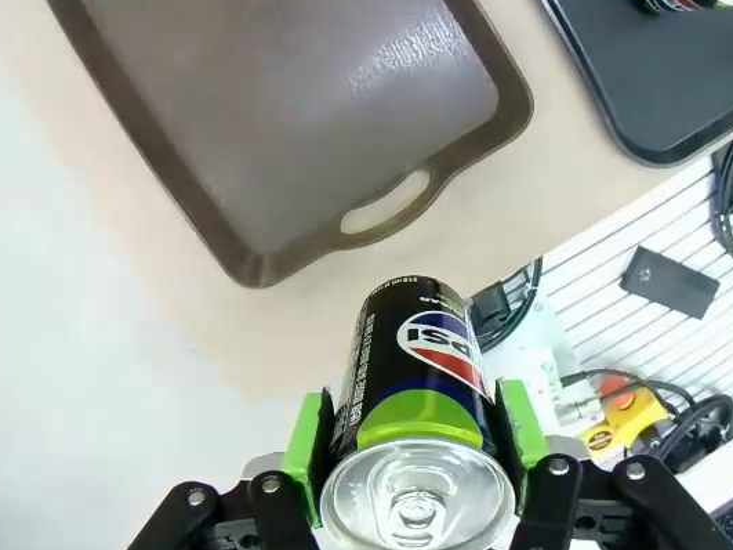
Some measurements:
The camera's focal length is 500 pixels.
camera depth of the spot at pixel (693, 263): 57.4cm
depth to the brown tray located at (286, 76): 37.2cm
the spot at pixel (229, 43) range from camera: 36.3cm
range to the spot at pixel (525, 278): 59.0cm
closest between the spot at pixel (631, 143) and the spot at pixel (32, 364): The spot at pixel (631, 143)
